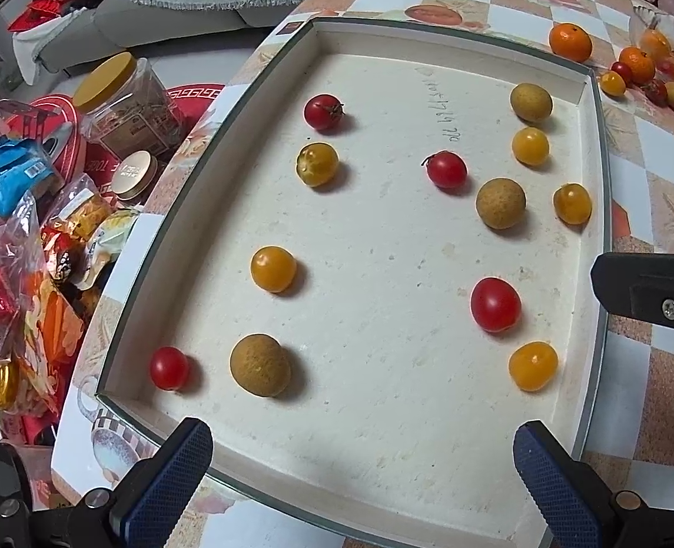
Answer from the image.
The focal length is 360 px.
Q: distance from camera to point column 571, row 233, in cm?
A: 16.5 cm
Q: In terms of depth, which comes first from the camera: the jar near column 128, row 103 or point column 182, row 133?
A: The jar near column 128, row 103
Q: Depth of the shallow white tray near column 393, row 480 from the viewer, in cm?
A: 13.6 cm
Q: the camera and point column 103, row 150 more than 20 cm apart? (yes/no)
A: Yes
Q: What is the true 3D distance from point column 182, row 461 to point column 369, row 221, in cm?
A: 14.0 cm
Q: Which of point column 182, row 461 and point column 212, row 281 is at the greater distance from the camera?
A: Point column 212, row 281
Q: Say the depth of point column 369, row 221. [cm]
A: 18.4 cm
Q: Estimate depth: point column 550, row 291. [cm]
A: 15.6 cm
